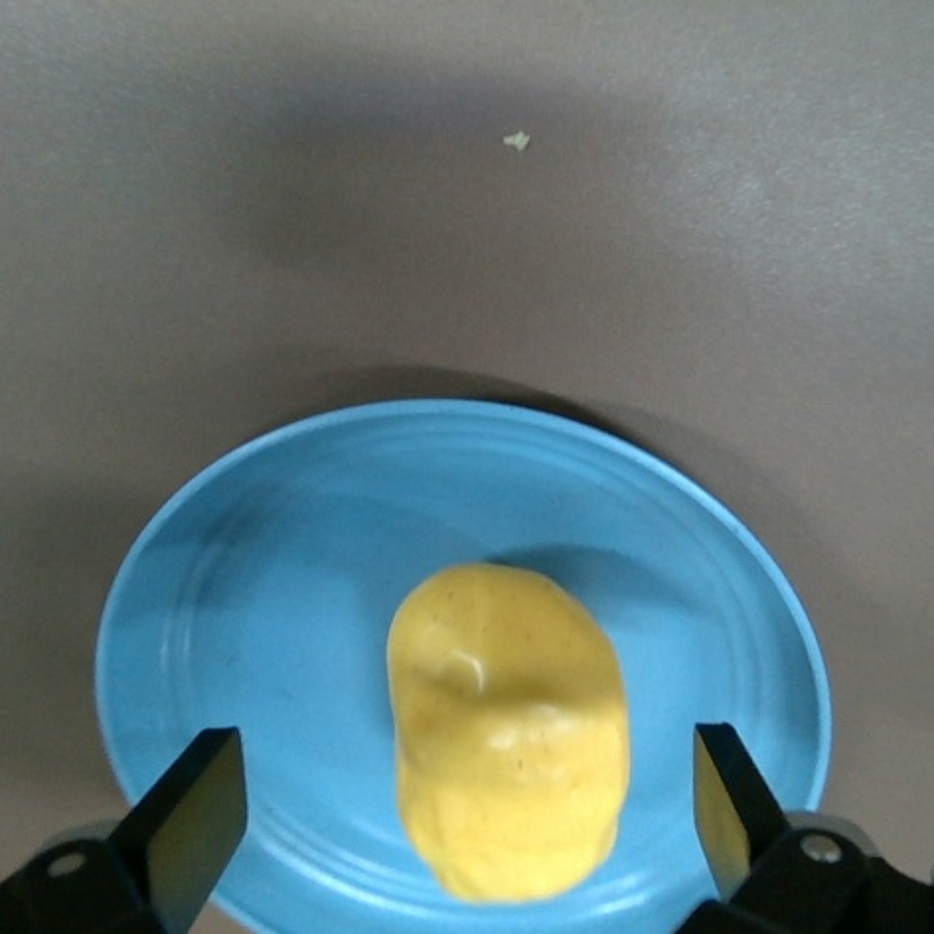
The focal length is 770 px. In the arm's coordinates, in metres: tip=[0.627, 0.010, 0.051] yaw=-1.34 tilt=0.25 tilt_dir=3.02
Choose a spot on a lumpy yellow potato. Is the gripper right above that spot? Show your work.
Lumpy yellow potato: pixel (504, 672)
Where the gripper would land: (475, 715)
Gap right in the image: about 0.006 m
Gap up in the image: about 0.008 m
Image right, in the arm's axes = (cos(yaw), sin(yaw)) = (cos(-1.34), sin(-1.34)) = (0.229, -0.973)
Image up, in the arm's axes = (-sin(yaw), cos(yaw)) = (0.973, 0.229)
Move = gap right * image right + gap up * image up = 0.006 * (0.229, -0.973) + 0.008 * (0.973, 0.229) = (0.009, -0.004) m
Target = tip + move = (0.627, 0.010) + (0.009, -0.004) = (0.636, 0.006) m
Length of the move = sqrt(0.009^2 + (-0.004)^2) = 0.010 m
Lined up (within 0.02 m)? 0.010 < 0.02, so yes
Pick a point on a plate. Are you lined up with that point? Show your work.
Plate: pixel (253, 599)
Where the gripper would land: (475, 715)
Gap right in the image: about -0.069 m
Gap up in the image: about 0.002 m
Image right, in the arm's axes = (cos(yaw), sin(yaw)) = (cos(-1.34), sin(-1.34)) = (0.229, -0.973)
Image up, in the arm's axes = (-sin(yaw), cos(yaw)) = (0.973, 0.229)
Move = gap right * image right + gap up * image up = -0.069 * (0.229, -0.973) + 0.002 * (0.973, 0.229) = (-0.014, 0.068) m
Target = tip + move = (0.627, 0.010) + (-0.014, 0.068) = (0.613, 0.078) m
Length of the move = sqrt((-0.014)^2 + 0.068^2) = 0.069 m
Lined up (within 0.02 m)? 0.069 >= 0.02, so no
